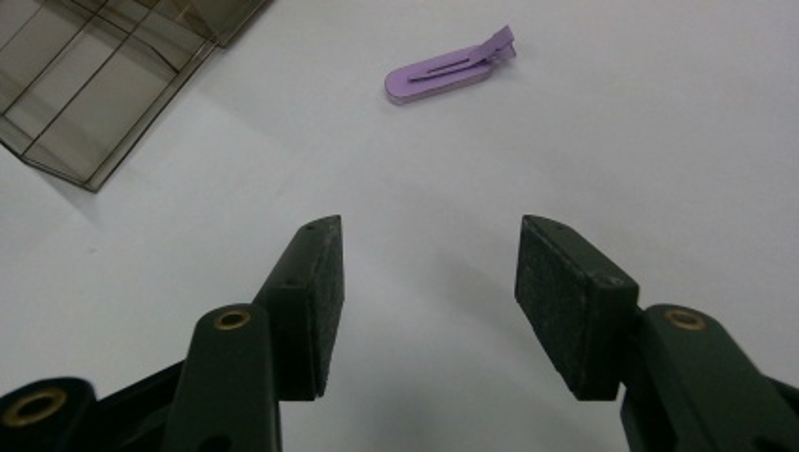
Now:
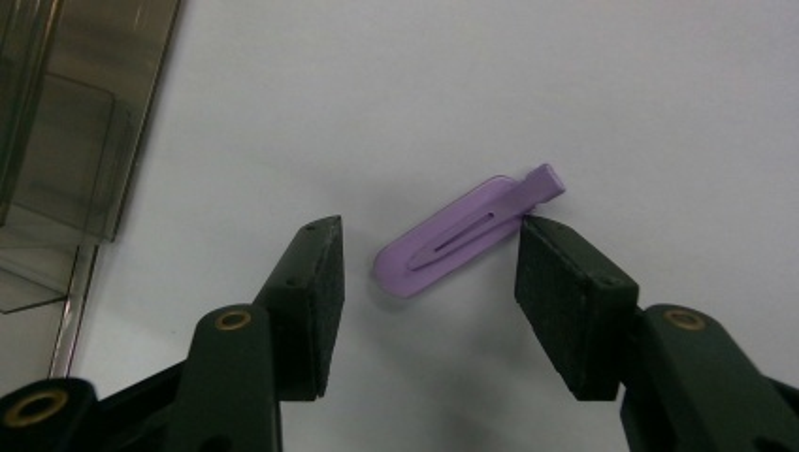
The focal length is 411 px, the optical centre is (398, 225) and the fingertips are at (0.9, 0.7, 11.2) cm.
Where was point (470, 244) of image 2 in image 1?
[454, 73]
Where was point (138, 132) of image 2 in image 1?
out of view
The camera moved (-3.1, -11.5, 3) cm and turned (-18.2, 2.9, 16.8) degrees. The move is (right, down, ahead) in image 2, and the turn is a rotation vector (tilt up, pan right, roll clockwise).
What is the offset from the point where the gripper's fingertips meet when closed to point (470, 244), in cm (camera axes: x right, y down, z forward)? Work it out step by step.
In image 1: (454, 73)
Lens distortion: small
Corrected for the turn = (454, 73) rotated by (18.2, -2.9, -16.8) degrees = (365, -109)
Parallax in y = -109 - 244 = -353 px
Pixels from centre = -109 - 225 = -334 px
Depth = (focal length * move down - pixels from centre * move ahead) / parallax = (411 * (-11.5) - (-334) * 3) / (-353) = (-4726.5 - (-1002)) / (-353) = -3724.5 / (-353) = 10.6 cm
Right of the camera = (x - centre x) * depth / focal length = (470 - 398) * 10.6 / 411 = 1.9 cm
Down from the camera = (y - centre y) * depth / focal length = (244 - 225) * 10.6 / 411 = 0.5 cm
Offset = (right, down, depth) - fingertips = (1.9, 0.5, 10.6) - (0.9, 0.7, 11.2) = (1.0, -0.2, -0.6) cm
Between the fingers? yes
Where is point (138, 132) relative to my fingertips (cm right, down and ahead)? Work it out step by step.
In image 1: out of view, so can't triangulate
Depth by eye ≈ 12.1 cm
Right of the camera = (x - centre x) * depth / focal length = (138 - 398) * 12.1 / 411 = -7.7 cm
Down from the camera = (y - centre y) * depth / focal length = (132 - 225) * 12.1 / 411 = -2.7 cm
Offset = (right, down, depth) - fingertips = (-7.7, -2.7, 12.1) - (0.9, 0.7, 11.2) = (-8.6, -3.4, 0.9) cm
Between the fingers? no
